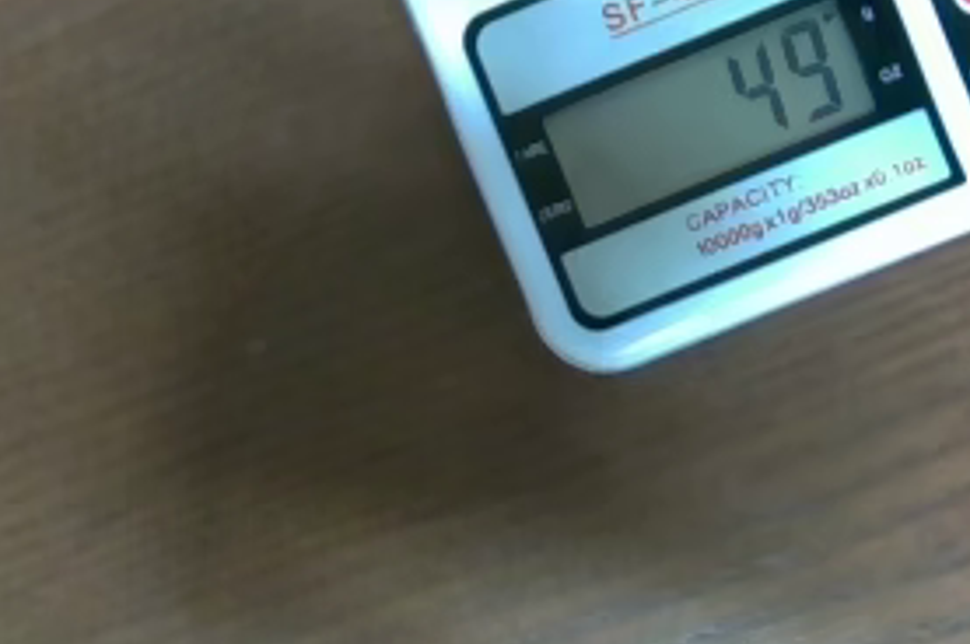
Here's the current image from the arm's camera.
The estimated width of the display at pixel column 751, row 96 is 2.0 centimeters.
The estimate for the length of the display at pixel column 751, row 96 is 5.1 centimeters.
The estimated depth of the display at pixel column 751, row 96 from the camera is 18.4 centimeters.
